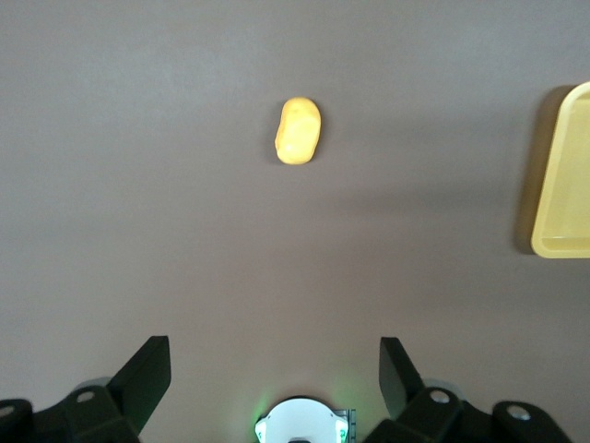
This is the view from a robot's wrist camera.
Quick sanity check: pixel (x=515, y=302) more than 130 cm out from the camera? Yes or no?
no
Pixel (x=526, y=153) vs pixel (x=189, y=382): is the first one nearer the camera? Yes or no?
yes
Can you measure pixel (x=526, y=153) to pixel (x=515, y=302)? (in cm) Roughly is fine.
Straight line: 25 cm.
If I'm looking through this camera, how far away is pixel (x=503, y=41)? (in cm) Roughly is fine.
Its depth is about 48 cm.
What's the z-distance of pixel (x=342, y=367) from the camera? (in cm) Roughly is fine.
Close to 66 cm.
